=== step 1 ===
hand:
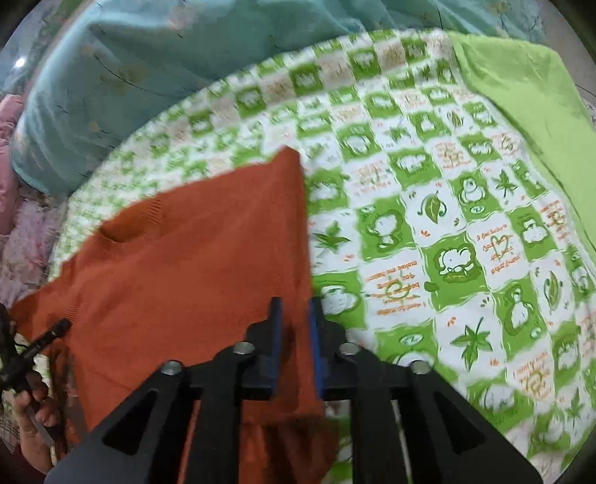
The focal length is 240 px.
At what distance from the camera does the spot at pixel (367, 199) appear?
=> Around 17.3 centimetres.
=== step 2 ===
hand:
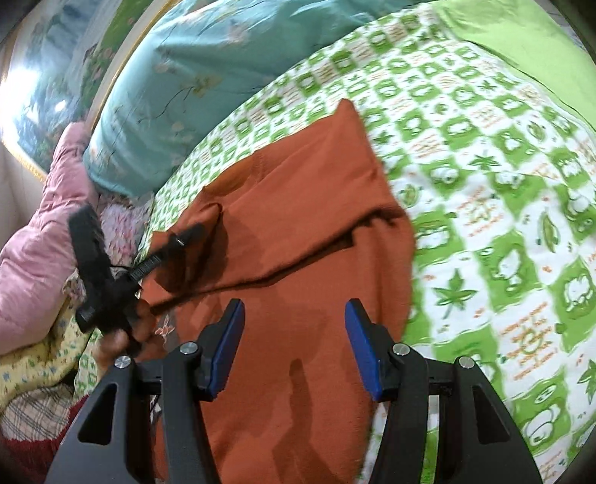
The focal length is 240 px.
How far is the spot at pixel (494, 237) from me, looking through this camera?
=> Around 11.3 centimetres.
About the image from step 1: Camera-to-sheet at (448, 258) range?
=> Around 12.8 centimetres.
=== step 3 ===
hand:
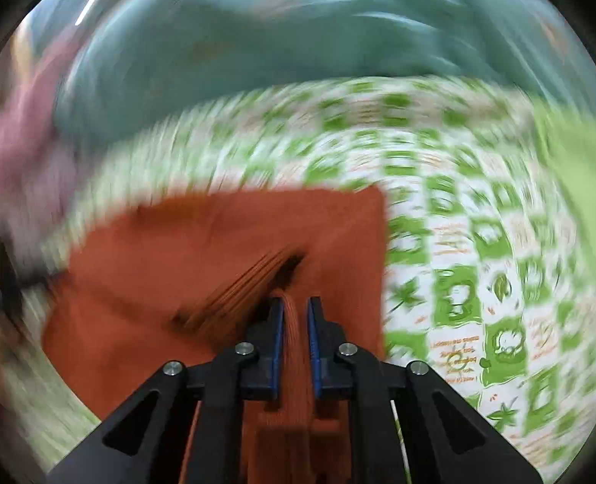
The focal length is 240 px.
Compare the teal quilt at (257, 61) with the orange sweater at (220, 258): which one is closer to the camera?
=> The orange sweater.
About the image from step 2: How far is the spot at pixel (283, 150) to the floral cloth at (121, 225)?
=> Around 62.5 centimetres.
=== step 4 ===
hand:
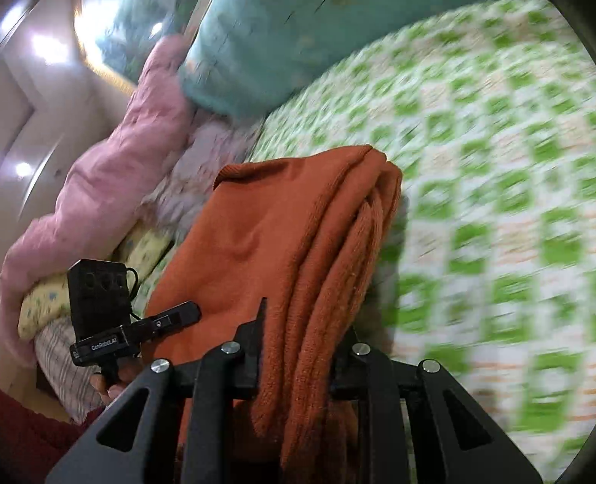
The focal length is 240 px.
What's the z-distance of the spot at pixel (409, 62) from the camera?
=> Around 23.9 centimetres.
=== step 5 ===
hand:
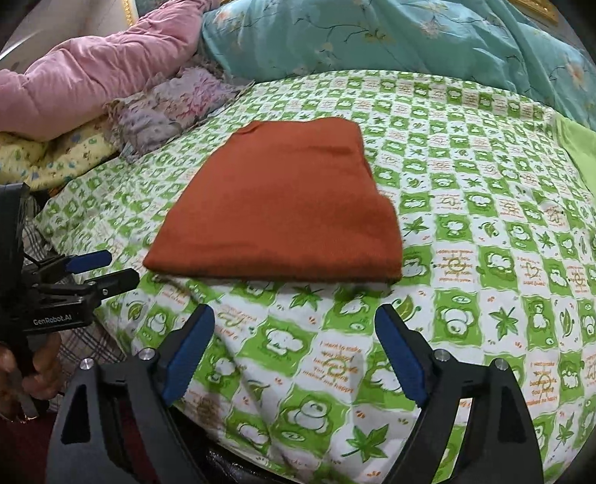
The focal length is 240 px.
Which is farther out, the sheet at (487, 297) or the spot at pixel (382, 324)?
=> The sheet at (487, 297).
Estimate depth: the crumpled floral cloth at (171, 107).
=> Around 52.3 centimetres.
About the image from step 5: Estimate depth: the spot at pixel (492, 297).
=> Around 12.9 centimetres.
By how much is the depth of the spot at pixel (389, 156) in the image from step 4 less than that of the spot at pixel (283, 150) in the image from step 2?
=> 8.5 centimetres.
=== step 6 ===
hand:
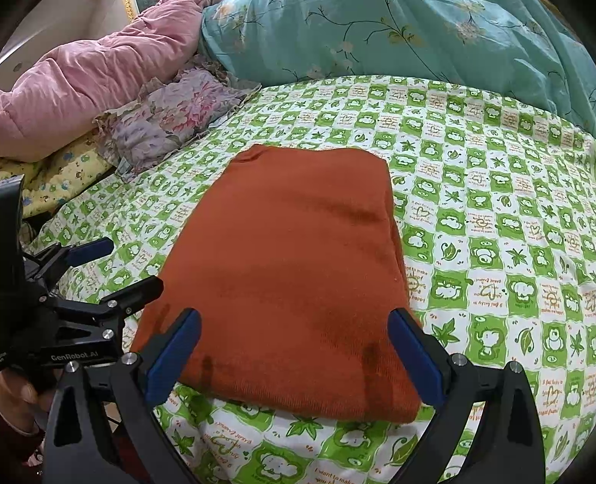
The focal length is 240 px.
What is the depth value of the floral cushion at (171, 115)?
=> Around 47.7 centimetres.
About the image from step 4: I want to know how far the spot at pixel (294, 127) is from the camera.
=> Around 44.2 centimetres.
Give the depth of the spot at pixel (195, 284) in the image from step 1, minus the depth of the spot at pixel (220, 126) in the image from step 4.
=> -44.6 centimetres.
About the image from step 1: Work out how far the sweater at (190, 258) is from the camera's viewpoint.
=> Around 19.7 centimetres.
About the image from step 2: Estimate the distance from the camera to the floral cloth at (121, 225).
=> Around 60.9 centimetres.
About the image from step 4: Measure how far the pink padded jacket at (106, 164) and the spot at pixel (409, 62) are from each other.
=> Around 80.8 centimetres.
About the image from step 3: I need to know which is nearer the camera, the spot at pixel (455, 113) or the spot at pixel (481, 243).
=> The spot at pixel (481, 243).
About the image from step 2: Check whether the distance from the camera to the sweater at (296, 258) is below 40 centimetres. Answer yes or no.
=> Yes.
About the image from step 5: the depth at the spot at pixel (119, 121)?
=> Around 47.3 centimetres.
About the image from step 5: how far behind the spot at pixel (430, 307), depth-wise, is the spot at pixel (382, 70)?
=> Around 29.0 centimetres.
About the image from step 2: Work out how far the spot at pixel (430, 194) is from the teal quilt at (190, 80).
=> Around 51.4 centimetres.
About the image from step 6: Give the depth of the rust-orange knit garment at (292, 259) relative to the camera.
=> Around 18.9 centimetres.
